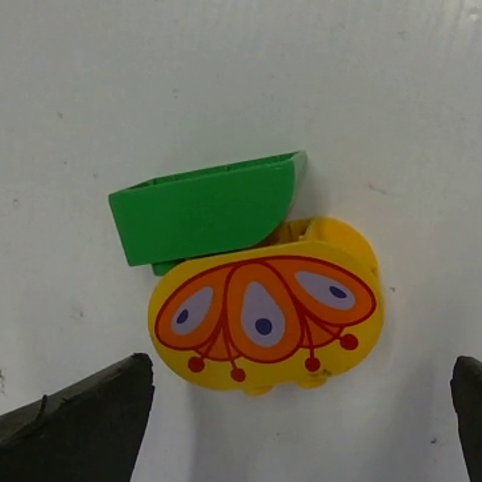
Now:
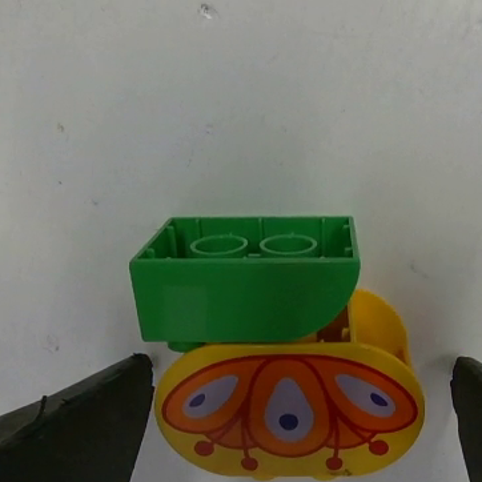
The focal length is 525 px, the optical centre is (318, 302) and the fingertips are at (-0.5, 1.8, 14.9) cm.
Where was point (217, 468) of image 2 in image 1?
[212, 384]
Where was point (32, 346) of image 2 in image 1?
[61, 316]
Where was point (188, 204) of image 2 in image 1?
[169, 163]
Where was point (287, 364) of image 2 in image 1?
[251, 268]
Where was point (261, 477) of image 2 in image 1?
[251, 389]
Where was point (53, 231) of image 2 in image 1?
[65, 206]
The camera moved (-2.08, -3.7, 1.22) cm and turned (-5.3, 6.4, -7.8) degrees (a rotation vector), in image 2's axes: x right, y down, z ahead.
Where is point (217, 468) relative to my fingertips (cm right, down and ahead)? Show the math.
In image 1: (212, 384)
Lens distortion: small
With the camera's turn undone = (212, 384) rotated by (5.3, -6.4, 7.8) degrees = (144, 317)
Parallax in y = 317 - 468 = -151 px
Pixels from centre = 317 - 302 = 15 px
Depth = (focal length * move down - pixels from centre * move ahead) / parallax = (525 * (-3.7) - 15 * 1.22) / (-151) = (-1942.5 - 18.3) / (-151) = -1960.8 / (-151) = 13.0 cm
Right of the camera = (x - centre x) * depth / focal length = (217 - 318) * 13.0 / 525 = -2.5 cm
Down from the camera = (y - centre y) * depth / focal length = (468 - 302) * 13.0 / 525 = 4.1 cm
From the fingertips = (right, down, depth) - fingertips = (-2.5, 4.1, 13.0) - (-0.5, 1.8, 14.9) = (-2.0, 2.3, -1.9) cm
Is that point where the fingertips would close? maybe
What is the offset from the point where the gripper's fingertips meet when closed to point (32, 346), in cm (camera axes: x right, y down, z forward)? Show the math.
In image 1: (61, 316)
Lens distortion: small
With the camera's turn undone = (61, 316) rotated by (5.3, -6.4, 7.8) degrees = (-14, 225)
Parallax in y = 225 - 346 = -121 px
Pixels from centre = 225 - 302 = -77 px
Depth = (focal length * move down - pixels from centre * move ahead) / parallax = (525 * (-3.7) - (-77) * 1.22) / (-121) = (-1942.5 - (-93.94)) / (-121) = -1848.56 / (-121) = 15.3 cm
Right of the camera = (x - centre x) * depth / focal length = (32 - 318) * 15.3 / 525 = -8.3 cm
Down from the camera = (y - centre y) * depth / focal length = (346 - 302) * 15.3 / 525 = 1.3 cm
From the fingertips = (right, down, depth) - fingertips = (-8.3, 1.3, 15.3) - (-0.5, 1.8, 14.9) = (-7.8, -0.5, 0.4) cm
Is that point where the fingertips would close? no
